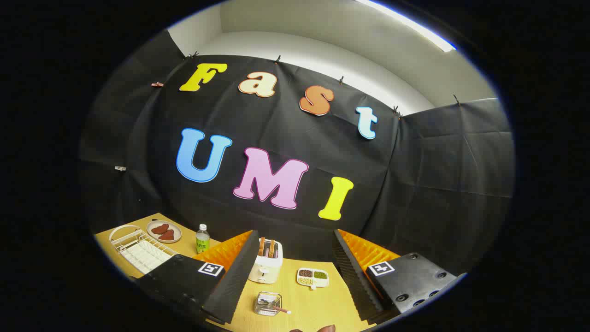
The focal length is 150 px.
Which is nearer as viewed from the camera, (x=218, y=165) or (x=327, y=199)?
(x=218, y=165)

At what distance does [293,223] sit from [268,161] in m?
0.406

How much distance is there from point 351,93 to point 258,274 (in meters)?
1.262

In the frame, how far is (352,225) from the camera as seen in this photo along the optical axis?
2.881 feet

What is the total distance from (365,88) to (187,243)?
1631 mm

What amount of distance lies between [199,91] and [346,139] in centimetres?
100.1

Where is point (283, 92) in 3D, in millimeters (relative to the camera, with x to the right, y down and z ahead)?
(-92, -542, 779)

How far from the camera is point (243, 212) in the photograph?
721 mm

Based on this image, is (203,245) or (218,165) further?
(218,165)

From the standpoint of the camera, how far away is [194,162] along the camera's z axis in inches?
26.12

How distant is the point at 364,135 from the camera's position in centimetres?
89.4

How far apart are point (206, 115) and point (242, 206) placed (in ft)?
2.018

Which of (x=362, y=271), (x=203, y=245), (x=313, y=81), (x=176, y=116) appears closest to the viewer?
(x=362, y=271)

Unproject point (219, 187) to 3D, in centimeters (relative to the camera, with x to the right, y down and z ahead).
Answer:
(-41.0, 9.3, 69.5)

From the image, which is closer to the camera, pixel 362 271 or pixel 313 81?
pixel 362 271

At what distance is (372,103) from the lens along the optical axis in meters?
0.924

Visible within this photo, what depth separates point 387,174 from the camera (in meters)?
0.937

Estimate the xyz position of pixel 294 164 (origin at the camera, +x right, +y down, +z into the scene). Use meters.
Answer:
(-0.025, -0.046, 0.787)

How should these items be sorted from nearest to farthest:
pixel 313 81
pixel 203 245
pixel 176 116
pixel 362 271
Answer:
pixel 362 271
pixel 203 245
pixel 176 116
pixel 313 81

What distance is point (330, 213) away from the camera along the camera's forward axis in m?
0.836

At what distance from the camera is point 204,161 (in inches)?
26.67

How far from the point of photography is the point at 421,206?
2.147 feet

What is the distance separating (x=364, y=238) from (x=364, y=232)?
0.165ft
